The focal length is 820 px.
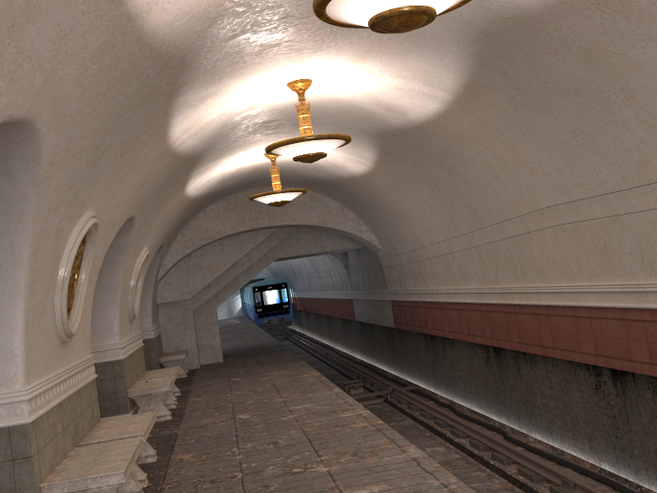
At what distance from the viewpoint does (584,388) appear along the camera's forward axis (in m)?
10.0

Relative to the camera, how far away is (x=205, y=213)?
18794 millimetres

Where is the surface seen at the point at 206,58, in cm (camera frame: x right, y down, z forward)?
(-107, -165, 718)

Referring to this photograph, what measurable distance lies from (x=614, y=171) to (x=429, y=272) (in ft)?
27.2

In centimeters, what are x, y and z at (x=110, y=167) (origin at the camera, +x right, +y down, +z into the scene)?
(-202, -73, 762)

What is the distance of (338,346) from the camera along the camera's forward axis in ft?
102

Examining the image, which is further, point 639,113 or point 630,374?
point 630,374

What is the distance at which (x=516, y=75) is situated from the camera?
7.86m

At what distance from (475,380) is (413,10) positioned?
10795 millimetres

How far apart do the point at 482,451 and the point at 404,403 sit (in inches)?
198

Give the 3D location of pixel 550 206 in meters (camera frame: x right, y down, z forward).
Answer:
(2.57, -0.46, 9.48)

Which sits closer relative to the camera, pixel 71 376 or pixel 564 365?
pixel 71 376

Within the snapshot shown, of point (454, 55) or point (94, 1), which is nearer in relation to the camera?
point (94, 1)

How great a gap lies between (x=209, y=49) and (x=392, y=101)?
12.2 ft

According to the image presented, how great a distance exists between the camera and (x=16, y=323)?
19.9 feet

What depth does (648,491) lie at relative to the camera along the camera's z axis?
8.69m

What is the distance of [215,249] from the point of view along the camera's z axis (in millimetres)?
19660

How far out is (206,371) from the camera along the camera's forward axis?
62.0 ft

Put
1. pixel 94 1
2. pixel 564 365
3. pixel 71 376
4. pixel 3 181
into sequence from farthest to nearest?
pixel 564 365
pixel 71 376
pixel 3 181
pixel 94 1

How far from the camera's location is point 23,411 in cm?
606

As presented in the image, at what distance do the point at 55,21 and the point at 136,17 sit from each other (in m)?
1.01

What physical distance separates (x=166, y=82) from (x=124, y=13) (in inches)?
82.0

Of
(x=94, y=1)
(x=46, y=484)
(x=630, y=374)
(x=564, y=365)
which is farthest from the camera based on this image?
(x=564, y=365)
